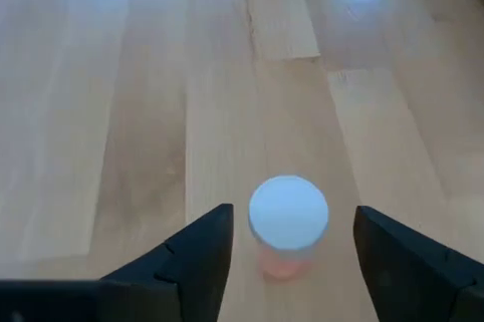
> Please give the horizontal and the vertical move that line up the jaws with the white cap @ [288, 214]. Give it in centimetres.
left: 0.3 cm and up: 0.5 cm
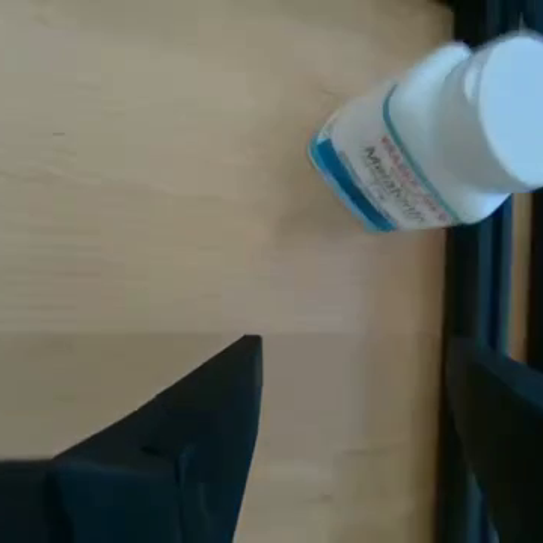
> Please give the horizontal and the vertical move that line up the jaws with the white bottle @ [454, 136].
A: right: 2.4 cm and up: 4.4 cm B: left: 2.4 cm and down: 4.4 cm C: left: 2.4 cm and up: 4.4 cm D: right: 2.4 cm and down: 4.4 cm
A
